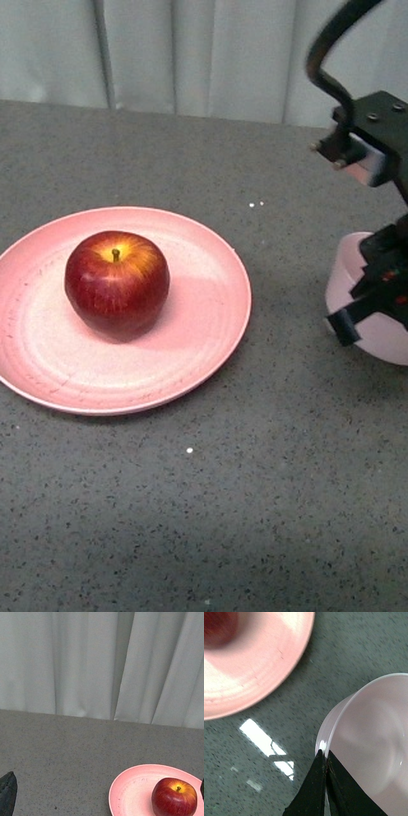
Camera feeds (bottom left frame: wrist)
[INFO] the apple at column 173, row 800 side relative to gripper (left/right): Right.
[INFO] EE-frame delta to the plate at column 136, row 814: 8.6cm right; 27.0cm down; 21.8cm forward.
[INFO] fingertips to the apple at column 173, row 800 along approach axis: 19.3cm.
